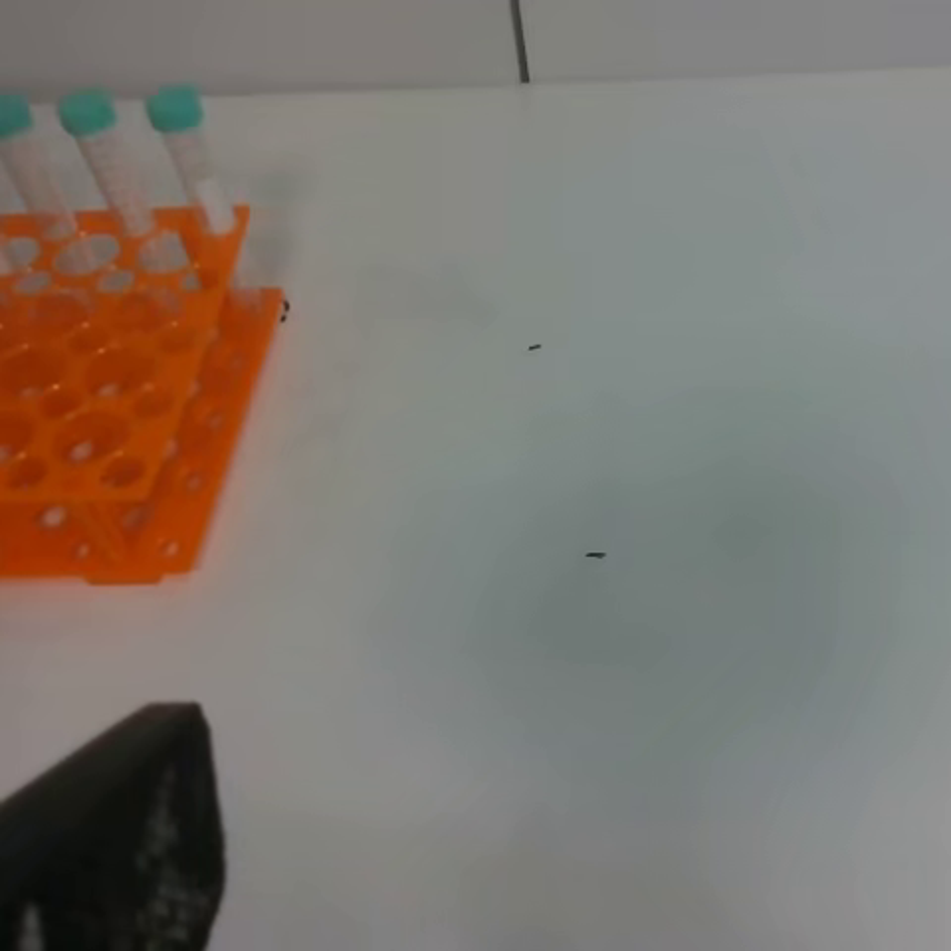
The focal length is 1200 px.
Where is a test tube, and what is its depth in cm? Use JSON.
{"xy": [86, 113], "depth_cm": 47.5}
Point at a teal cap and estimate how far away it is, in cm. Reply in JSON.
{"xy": [173, 109], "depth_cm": 47.3}
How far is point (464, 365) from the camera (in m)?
0.54
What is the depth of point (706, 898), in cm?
38.2
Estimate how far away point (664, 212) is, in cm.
61.4
